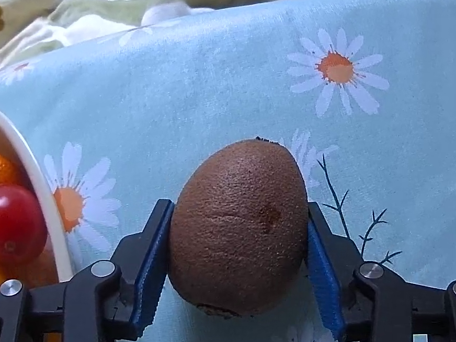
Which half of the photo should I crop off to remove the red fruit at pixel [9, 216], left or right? Left.
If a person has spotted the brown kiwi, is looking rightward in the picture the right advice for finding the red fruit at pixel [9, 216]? No.
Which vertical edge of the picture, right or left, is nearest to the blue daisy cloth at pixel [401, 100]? Right.
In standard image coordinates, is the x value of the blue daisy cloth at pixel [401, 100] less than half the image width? No.
